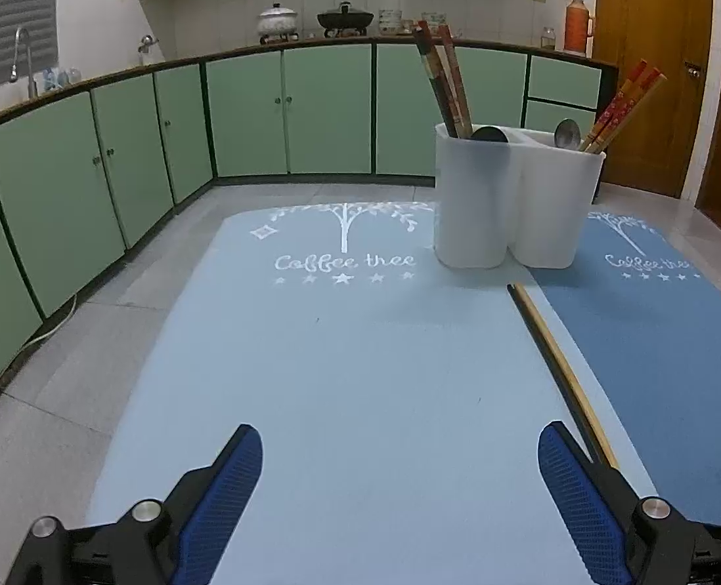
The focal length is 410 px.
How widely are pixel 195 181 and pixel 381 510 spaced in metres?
2.146

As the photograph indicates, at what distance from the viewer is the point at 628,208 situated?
1.868m

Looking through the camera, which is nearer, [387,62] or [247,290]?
[247,290]

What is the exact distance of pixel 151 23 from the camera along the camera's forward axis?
189.5 centimetres

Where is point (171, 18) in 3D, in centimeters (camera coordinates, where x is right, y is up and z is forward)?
(-133.5, 188.3, 205.8)

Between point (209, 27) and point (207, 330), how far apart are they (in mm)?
2728

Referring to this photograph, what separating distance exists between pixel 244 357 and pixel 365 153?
1.870 meters

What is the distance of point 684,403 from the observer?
0.209 meters

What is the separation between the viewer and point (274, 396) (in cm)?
24.2

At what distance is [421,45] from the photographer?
0.234 m

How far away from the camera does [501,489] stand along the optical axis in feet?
0.590

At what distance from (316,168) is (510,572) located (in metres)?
2.107

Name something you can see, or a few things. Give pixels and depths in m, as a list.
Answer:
- light-blue mat (333, 395): 0.241 m

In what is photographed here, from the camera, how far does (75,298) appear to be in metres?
1.243

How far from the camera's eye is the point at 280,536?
165 mm

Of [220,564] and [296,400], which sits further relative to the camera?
[296,400]

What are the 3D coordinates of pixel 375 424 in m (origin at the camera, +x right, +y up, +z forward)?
(0.008, -0.075, 0.222)

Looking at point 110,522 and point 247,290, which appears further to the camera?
point 247,290
